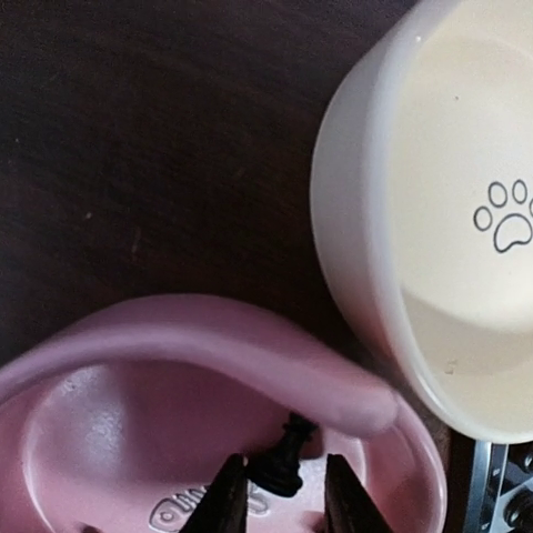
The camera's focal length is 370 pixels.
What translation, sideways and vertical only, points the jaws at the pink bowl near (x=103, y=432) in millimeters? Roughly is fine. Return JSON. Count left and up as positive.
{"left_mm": 48, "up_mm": 14}

